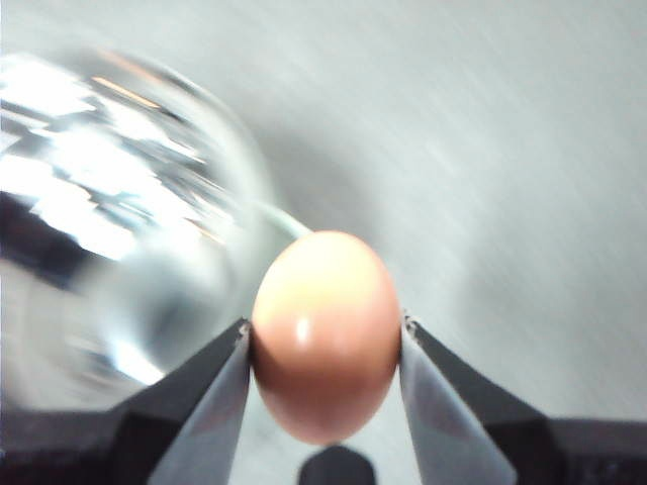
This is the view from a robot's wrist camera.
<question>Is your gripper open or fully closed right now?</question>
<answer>It is partly open, with its fingers on either side of an egg.</answer>
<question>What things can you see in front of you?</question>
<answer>I can see an orange-brown egg between my gripper fingers, a blurry shiny silver object and a plain grey surface.</answer>
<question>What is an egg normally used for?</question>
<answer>It is normally used as food, either cooked on its own or added to recipes.</answer>
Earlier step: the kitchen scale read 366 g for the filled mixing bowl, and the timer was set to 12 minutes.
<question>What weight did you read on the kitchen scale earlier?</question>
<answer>366 g</answer>
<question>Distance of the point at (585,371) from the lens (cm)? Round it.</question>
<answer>29</answer>
